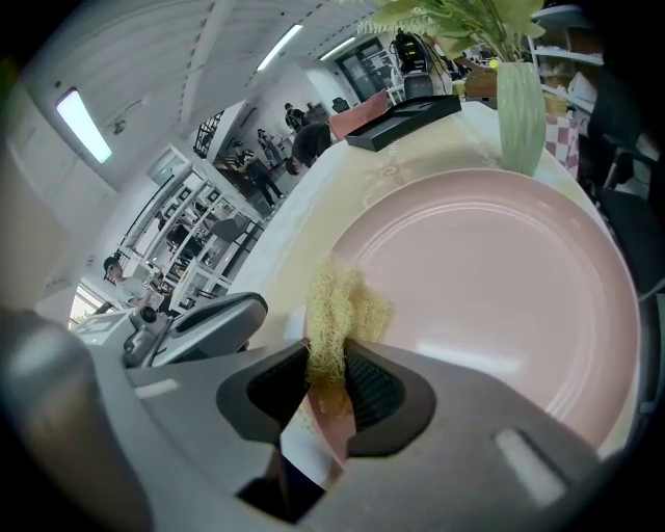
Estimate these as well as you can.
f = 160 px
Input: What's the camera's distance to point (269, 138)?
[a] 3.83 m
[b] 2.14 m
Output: a
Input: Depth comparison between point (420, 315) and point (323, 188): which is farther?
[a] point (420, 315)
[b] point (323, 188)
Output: b
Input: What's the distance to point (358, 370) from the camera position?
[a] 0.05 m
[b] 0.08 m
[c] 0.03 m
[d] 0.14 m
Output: b
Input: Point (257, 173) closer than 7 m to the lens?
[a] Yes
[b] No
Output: a
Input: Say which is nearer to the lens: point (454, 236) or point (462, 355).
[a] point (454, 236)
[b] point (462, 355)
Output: b
